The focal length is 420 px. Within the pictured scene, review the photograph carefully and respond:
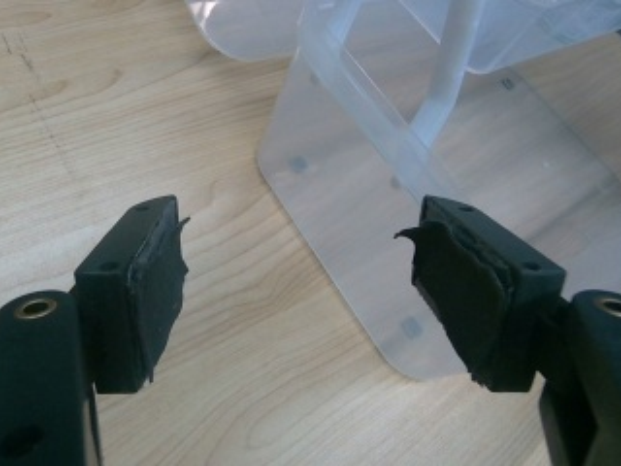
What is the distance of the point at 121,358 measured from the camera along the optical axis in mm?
75

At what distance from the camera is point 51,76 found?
0.236m

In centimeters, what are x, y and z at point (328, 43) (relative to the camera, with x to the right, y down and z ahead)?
(0.7, -7.8, 17.4)

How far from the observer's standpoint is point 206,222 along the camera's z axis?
0.231 meters

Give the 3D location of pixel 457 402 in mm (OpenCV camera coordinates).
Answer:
(79, 93, 237)

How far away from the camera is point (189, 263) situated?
0.216 metres

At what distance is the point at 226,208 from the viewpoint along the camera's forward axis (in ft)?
0.783

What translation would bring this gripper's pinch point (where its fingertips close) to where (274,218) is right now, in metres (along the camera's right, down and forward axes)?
(-0.016, -0.004, 0.140)

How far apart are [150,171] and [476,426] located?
0.746 feet

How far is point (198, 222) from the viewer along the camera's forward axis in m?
0.229

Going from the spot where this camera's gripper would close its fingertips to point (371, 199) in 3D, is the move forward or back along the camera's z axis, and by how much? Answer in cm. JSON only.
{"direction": "forward", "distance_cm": 8.8}

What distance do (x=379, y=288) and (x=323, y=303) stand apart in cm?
3.6

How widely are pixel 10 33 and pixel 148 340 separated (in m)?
0.263

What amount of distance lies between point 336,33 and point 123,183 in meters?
0.134

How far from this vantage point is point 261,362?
20.7cm

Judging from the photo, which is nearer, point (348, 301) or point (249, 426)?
point (249, 426)

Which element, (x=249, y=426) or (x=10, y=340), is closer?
(x=10, y=340)

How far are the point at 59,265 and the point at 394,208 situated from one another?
0.522 feet

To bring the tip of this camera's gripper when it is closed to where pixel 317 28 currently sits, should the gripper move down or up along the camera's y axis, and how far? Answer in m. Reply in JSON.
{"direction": "up", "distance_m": 0.081}

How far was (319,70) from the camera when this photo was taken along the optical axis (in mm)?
179

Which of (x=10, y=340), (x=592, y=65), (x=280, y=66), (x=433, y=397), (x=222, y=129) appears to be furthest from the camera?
(x=592, y=65)

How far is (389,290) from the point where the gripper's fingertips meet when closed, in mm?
115

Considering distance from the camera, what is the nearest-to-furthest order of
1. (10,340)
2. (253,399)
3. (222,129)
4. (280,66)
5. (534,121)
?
(10,340) < (253,399) < (222,129) < (280,66) < (534,121)

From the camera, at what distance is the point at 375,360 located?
231 millimetres

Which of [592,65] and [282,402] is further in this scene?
[592,65]

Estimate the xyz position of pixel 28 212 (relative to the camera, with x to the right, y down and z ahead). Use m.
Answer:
(-0.141, -0.010, 0.197)

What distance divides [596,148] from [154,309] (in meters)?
0.448
